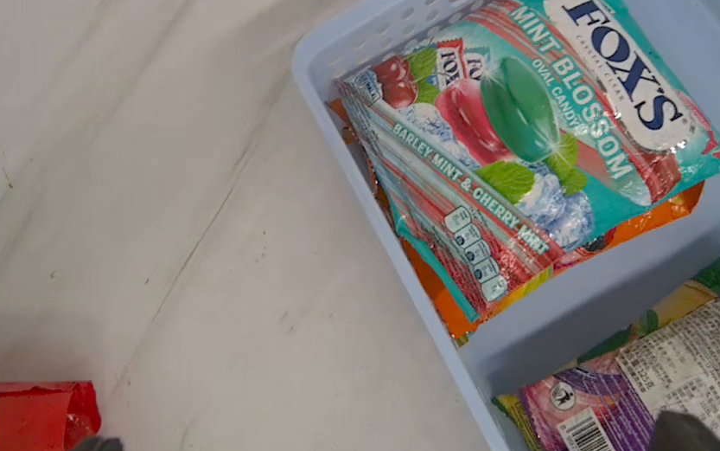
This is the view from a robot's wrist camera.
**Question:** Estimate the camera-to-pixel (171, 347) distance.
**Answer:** Pixel (171, 347) sits about 13.4 inches away.

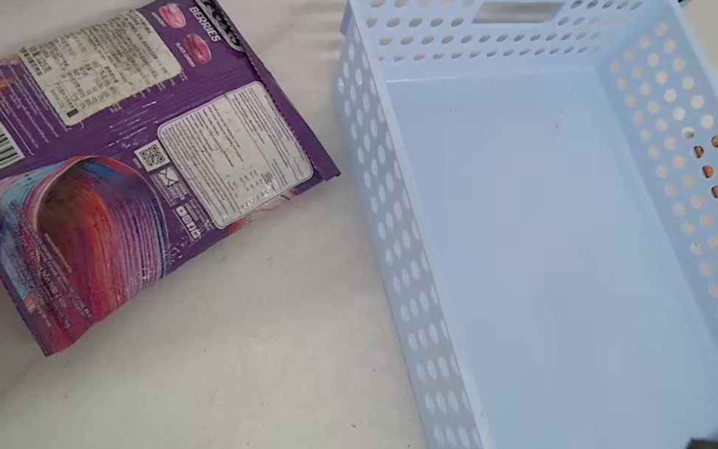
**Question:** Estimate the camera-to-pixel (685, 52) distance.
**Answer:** Pixel (685, 52) sits about 12.3 inches away.

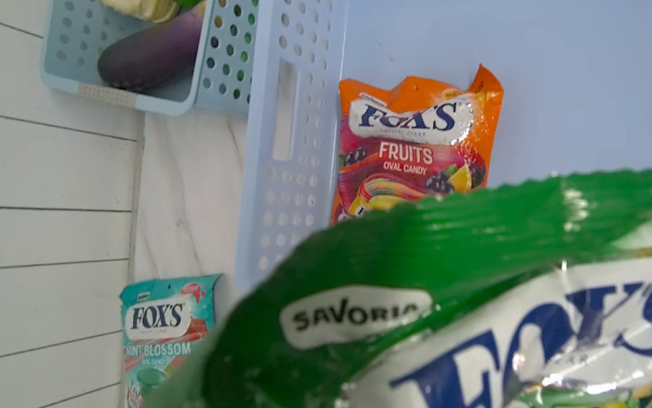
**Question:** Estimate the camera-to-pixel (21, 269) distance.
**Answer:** Pixel (21, 269) sits about 17.3 inches away.

